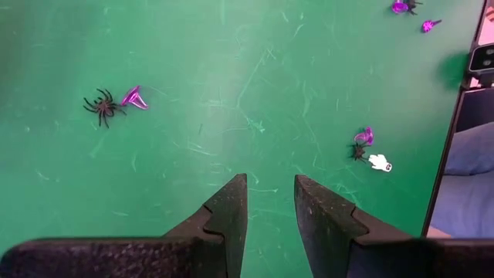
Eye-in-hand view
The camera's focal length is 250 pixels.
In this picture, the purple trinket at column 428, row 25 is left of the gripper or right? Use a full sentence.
With respect to the fingers, the purple trinket at column 428, row 25 is located on the right.
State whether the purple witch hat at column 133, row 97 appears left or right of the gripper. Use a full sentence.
To center on the purple witch hat at column 133, row 97, the arm must translate left.
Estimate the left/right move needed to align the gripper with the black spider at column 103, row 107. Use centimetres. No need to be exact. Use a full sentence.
The side offset from the fingertips to the black spider at column 103, row 107 works out to 14 cm to the left.
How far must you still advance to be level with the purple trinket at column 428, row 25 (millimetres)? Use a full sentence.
The along-axis distance from the fingertips to the purple trinket at column 428, row 25 works out to 304 mm.
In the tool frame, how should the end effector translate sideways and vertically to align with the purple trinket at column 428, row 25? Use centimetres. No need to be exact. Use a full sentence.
The alignment correction needed for the purple trinket at column 428, row 25 in the gripper's own frame is 25 cm to the right and 9 cm up.
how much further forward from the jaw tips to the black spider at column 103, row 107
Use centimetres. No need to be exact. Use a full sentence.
In the pointing direction, the distance still to close between the jaws and the black spider at column 103, row 107 is 13 cm.
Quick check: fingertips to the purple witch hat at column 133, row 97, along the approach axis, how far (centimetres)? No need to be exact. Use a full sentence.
The along-axis distance from the fingertips to the purple witch hat at column 133, row 97 works out to 14 cm.
